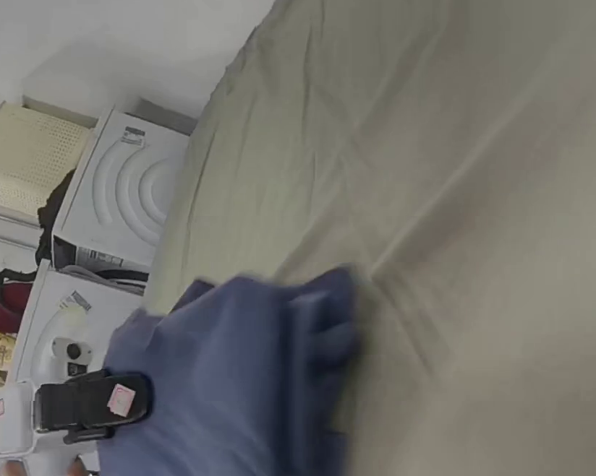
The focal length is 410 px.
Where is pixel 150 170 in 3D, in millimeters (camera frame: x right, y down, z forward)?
(-506, -258, 1393)

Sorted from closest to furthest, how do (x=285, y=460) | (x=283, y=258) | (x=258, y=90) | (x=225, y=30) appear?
1. (x=285, y=460)
2. (x=283, y=258)
3. (x=258, y=90)
4. (x=225, y=30)

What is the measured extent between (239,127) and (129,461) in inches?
21.64

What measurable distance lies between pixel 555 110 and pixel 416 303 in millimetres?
102

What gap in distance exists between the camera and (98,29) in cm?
122.5

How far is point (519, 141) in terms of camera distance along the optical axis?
0.155m

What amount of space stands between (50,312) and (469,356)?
122.0 centimetres

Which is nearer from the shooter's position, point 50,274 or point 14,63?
point 50,274

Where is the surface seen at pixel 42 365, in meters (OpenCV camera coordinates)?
(-0.739, 0.332, 0.985)

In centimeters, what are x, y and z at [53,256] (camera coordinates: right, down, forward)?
(-81.1, 2.0, 122.4)

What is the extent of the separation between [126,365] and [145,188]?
122.3 cm

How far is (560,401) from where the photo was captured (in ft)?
0.336

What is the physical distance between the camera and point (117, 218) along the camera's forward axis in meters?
1.266

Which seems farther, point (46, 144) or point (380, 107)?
point (46, 144)

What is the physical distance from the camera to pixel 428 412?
0.145 meters

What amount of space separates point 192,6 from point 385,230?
4.038ft

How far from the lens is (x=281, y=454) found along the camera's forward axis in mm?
165

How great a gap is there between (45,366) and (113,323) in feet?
0.806

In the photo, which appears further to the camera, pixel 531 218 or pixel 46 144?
pixel 46 144

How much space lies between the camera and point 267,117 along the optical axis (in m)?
0.507

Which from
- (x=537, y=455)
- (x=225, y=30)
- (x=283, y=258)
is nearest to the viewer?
(x=537, y=455)

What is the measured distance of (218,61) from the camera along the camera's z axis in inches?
53.11

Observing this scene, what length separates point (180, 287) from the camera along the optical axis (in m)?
0.646
